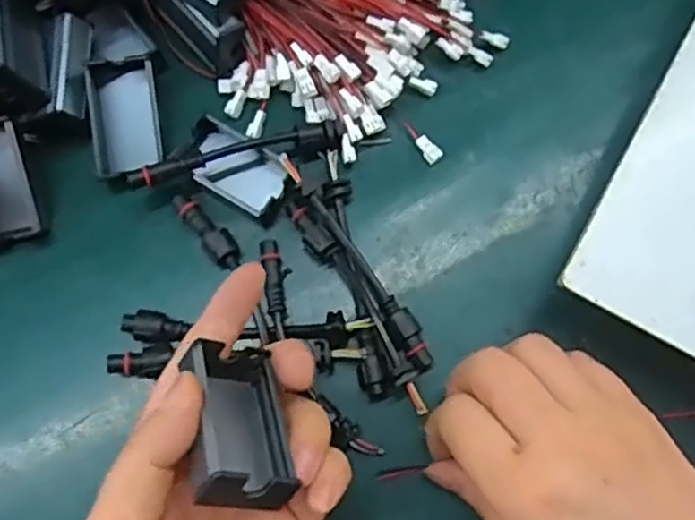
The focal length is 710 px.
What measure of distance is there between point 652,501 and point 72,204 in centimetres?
26.9

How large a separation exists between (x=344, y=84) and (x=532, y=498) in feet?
0.628

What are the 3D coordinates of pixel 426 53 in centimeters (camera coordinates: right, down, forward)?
(3.8, -9.9, 34.2)

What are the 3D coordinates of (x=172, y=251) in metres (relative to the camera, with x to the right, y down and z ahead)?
(-0.080, -0.004, 0.326)

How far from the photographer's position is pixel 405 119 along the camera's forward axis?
33.5 cm

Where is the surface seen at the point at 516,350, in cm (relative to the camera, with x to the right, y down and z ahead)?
(6.4, 3.4, 27.2)

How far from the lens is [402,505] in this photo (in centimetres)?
29.4

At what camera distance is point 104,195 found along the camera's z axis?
33.3 centimetres

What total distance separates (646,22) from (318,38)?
0.162 m

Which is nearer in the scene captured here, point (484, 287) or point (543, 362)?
point (543, 362)

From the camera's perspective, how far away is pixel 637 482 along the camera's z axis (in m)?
0.239

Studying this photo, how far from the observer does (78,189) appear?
1.095 feet

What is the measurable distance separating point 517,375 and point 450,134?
0.123m

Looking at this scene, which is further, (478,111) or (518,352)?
(478,111)

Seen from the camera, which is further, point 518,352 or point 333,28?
point 333,28

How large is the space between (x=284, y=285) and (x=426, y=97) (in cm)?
11.2

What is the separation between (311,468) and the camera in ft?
0.746

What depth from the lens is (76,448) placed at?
0.990 feet

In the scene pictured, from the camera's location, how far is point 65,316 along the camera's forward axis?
31.7cm

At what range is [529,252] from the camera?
1.055ft

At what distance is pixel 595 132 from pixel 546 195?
0.040m
